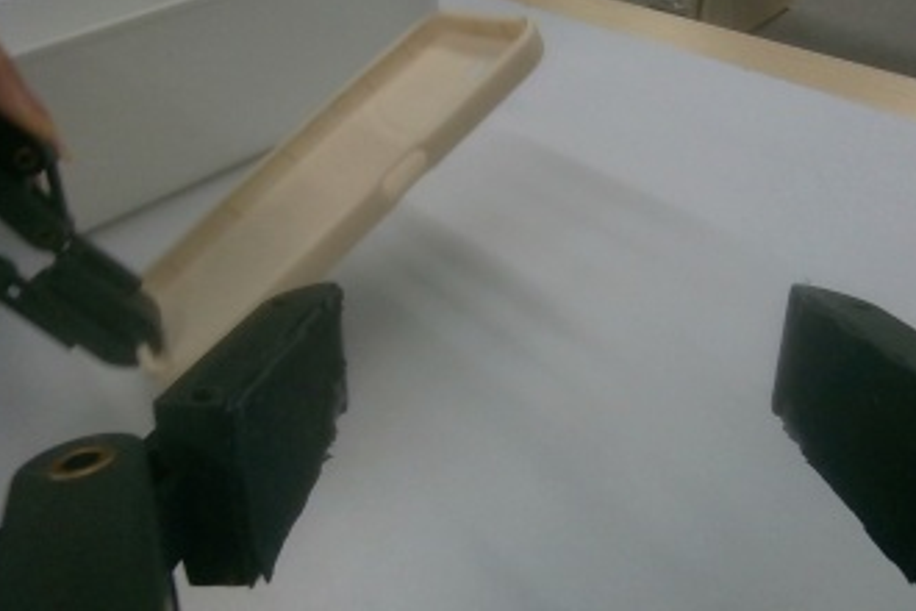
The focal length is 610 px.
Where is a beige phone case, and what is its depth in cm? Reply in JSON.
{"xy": [267, 243], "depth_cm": 22.1}
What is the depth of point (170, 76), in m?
0.299
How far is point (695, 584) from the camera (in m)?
0.176
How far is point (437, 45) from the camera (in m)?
0.269
